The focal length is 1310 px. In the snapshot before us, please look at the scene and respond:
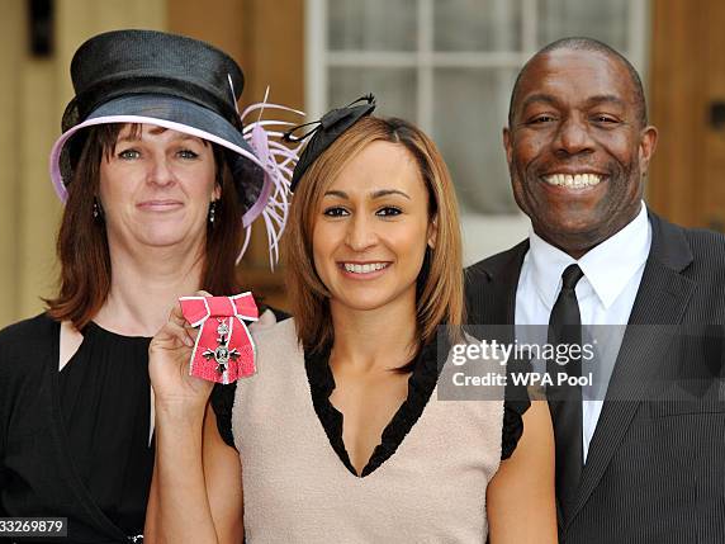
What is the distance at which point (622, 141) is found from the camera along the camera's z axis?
9.46ft

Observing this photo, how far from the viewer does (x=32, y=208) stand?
4.98 metres

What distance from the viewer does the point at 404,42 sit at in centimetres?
517

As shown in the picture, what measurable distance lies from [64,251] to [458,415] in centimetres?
106

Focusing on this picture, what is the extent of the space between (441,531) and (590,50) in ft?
3.73

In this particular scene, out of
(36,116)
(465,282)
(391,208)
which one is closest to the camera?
(391,208)

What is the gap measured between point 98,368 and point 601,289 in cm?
112

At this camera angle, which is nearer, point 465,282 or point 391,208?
point 391,208

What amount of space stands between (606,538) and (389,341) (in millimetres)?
592

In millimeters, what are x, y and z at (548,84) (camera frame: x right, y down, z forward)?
(411, -415, 2901)

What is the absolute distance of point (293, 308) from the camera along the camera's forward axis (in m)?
2.70

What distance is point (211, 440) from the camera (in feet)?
8.69

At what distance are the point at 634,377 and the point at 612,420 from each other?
0.11 m

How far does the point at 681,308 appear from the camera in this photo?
9.00 feet

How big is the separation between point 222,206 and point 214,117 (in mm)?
250

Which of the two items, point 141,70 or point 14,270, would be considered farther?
point 14,270

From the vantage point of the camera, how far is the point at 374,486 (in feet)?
8.10

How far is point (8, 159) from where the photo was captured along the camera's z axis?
196 inches

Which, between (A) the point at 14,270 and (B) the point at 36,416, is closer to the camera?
(B) the point at 36,416

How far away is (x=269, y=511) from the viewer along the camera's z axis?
2526 mm

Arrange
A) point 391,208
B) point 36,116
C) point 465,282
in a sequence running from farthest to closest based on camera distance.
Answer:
point 36,116, point 465,282, point 391,208

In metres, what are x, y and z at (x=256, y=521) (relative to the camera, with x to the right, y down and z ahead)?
(-0.21, 0.49, 2.55)

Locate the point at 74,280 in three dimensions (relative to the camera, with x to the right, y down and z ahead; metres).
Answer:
(-0.66, 0.02, 3.00)
